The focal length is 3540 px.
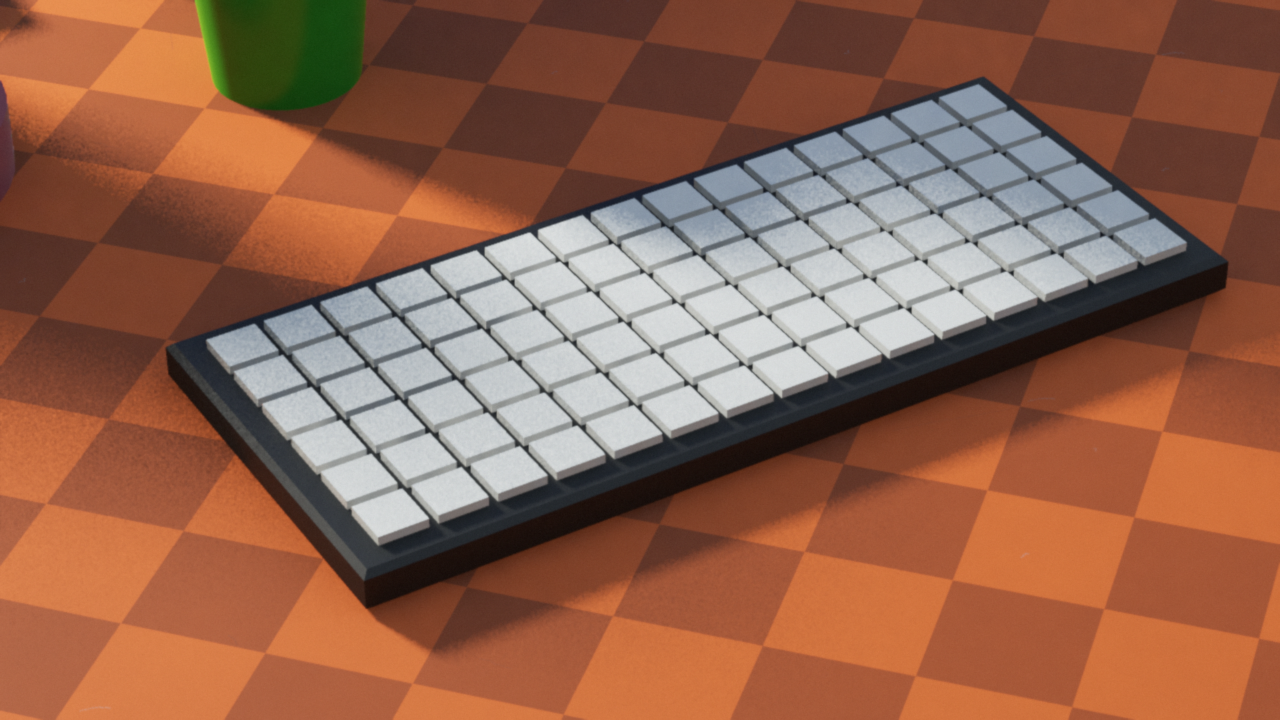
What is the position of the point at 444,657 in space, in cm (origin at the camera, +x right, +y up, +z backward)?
(-5.3, -8.1, -96.3)

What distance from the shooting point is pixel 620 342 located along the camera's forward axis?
1054mm

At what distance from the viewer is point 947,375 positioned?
41.51 inches

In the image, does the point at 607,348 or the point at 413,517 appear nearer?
the point at 413,517

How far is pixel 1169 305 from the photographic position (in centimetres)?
109.2

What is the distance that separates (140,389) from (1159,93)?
14.47 inches

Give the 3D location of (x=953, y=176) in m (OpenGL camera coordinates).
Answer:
(0.100, 0.059, -1.128)

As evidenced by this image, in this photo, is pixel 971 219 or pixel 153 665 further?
pixel 971 219

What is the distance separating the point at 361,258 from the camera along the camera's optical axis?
112.2cm

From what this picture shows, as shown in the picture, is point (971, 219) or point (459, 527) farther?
point (971, 219)

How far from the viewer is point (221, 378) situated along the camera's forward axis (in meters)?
1.046

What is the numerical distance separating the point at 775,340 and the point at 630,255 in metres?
0.066

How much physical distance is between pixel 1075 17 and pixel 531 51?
0.630 feet

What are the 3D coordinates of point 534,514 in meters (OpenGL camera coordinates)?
(-0.030, -0.043, -0.994)

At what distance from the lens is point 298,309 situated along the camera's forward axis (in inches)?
42.09

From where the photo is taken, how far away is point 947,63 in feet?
3.995

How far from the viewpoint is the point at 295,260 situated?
112.1cm

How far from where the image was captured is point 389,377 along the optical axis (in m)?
1.041

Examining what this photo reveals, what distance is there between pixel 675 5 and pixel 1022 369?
0.245 m

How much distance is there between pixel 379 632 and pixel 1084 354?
0.802 ft

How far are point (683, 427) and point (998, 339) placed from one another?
10.6 cm
